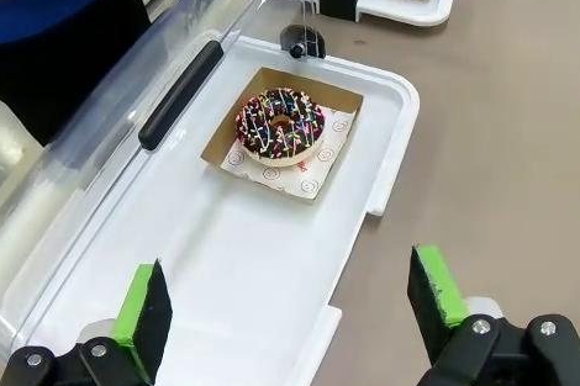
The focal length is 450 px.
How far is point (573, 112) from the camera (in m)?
0.486
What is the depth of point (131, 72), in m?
0.344
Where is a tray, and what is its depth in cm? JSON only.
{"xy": [252, 257], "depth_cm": 41.9}
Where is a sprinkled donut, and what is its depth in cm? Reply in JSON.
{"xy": [279, 125], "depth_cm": 46.5}
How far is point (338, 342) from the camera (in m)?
0.366
